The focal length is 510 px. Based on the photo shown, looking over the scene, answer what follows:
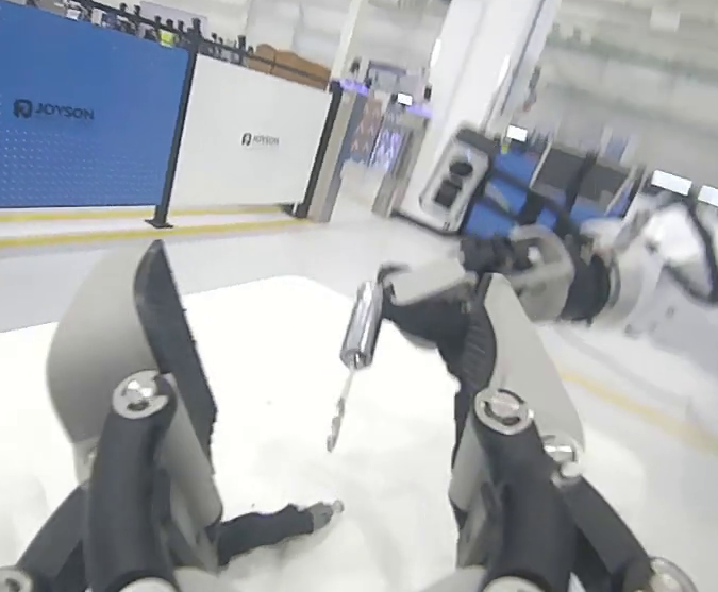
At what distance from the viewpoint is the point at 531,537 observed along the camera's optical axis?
0.073m

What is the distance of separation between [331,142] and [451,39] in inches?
57.43

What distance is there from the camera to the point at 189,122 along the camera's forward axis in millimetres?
2937

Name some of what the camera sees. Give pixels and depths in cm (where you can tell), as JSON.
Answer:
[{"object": "silver barrel", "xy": [360, 332], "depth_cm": 27.3}, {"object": "key", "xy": [338, 416]}]

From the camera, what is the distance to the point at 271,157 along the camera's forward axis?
3599 millimetres

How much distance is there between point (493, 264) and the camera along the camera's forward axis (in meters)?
0.296

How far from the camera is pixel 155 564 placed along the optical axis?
67mm

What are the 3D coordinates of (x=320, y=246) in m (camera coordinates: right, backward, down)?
(-0.274, -3.662, -0.359)

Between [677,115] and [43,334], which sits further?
[677,115]

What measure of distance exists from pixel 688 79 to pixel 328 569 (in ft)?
19.118

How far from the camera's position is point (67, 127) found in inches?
91.47

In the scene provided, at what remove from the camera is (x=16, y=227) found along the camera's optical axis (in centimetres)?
235.3

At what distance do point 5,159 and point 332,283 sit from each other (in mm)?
1788

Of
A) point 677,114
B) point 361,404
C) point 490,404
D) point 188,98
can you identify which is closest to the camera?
point 490,404

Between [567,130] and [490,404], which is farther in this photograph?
[567,130]

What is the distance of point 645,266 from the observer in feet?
1.148

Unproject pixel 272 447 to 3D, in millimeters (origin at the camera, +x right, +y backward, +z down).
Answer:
(-78, -459, 137)

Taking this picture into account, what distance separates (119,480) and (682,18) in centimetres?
606.9
